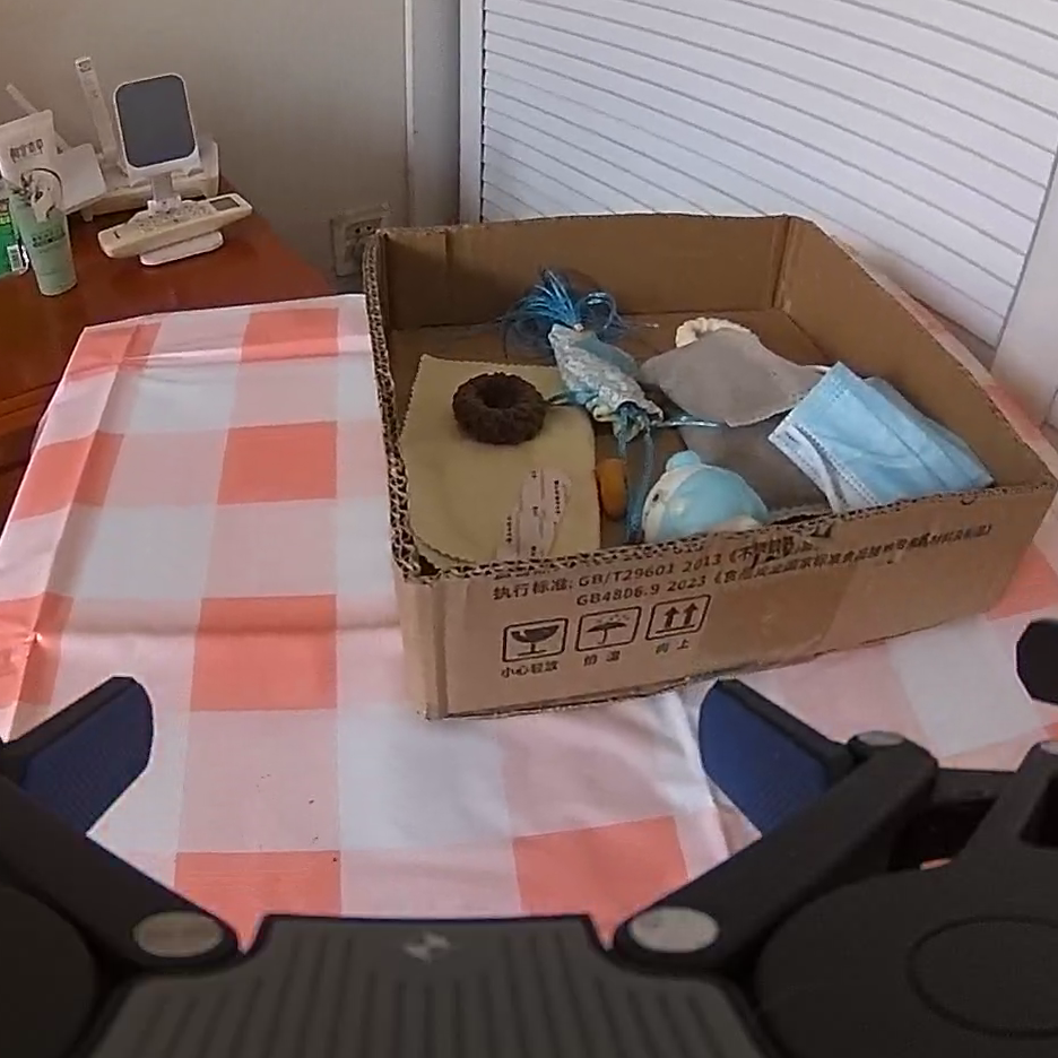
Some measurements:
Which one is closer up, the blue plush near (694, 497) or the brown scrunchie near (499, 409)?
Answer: the blue plush
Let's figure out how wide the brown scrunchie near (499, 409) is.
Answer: 0.043 meters
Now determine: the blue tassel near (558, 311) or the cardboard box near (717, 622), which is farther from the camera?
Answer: the blue tassel
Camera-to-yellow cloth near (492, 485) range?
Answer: 0.352 meters
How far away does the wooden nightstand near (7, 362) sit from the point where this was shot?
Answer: 0.584 meters
